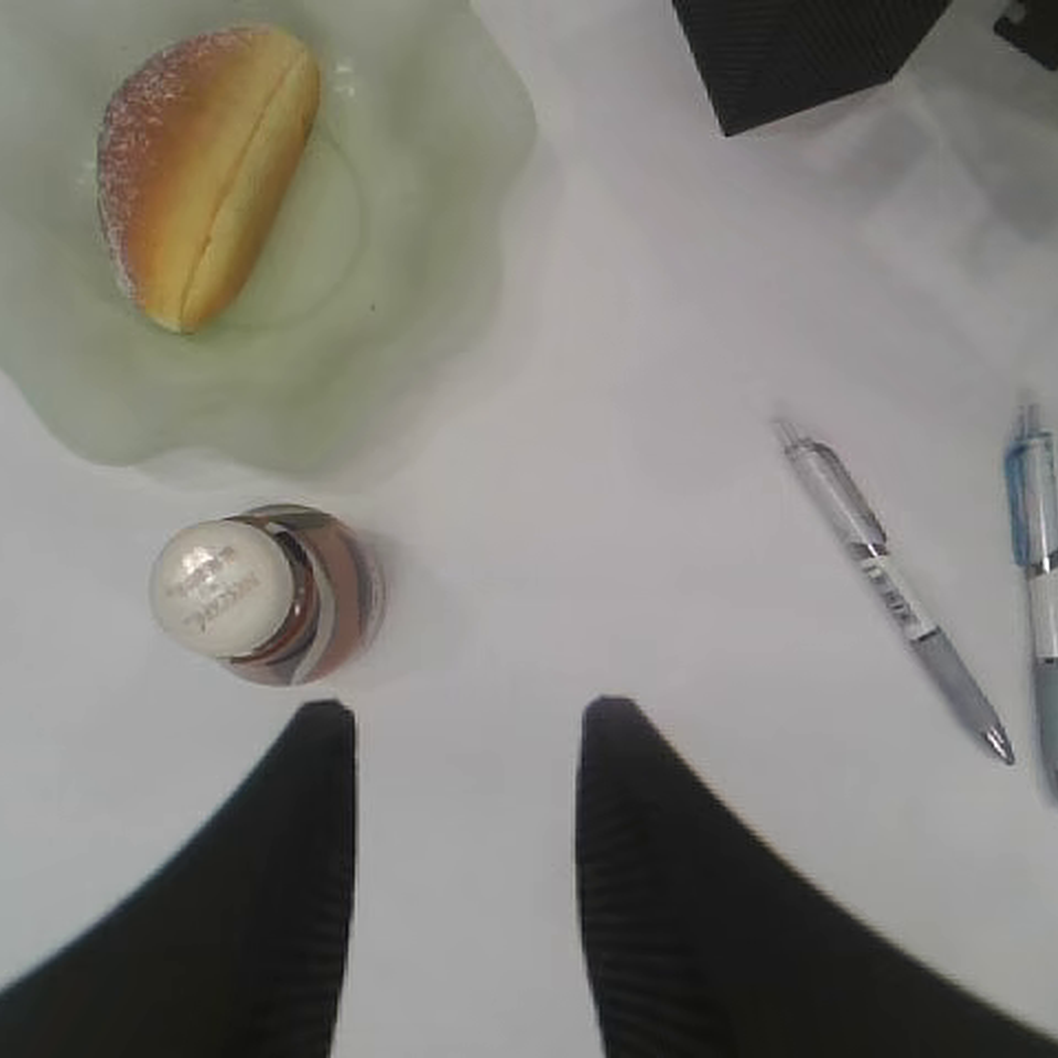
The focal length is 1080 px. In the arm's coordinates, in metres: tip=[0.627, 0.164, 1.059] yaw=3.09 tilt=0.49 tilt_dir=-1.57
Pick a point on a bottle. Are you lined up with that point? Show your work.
Bottle: pixel (272, 589)
Where the gripper would land: (476, 669)
Gap right in the picture ~ -0.047 m
Gap up in the picture ~ 0.025 m
Picture right, in the arm's axes = (cos(yaw), sin(yaw)) = (cos(3.09), sin(3.09)) = (-0.999, 0.052)
Picture up, in the arm's axes = (-sin(yaw), cos(yaw)) = (-0.052, -0.999)
Move = gap right * picture right + gap up * picture up = -0.047 * (-0.999, 0.052) + 0.025 * (-0.052, -0.999) = (0.046, -0.027) m
New position = tip + move = (0.627, 0.164) + (0.046, -0.027) = (0.673, 0.137) m
Distance to move = sqrt(0.046**2 + (-0.027)**2) = 0.053 m
Lined up (within 0.02 m)? 0.053 >= 0.02, so no
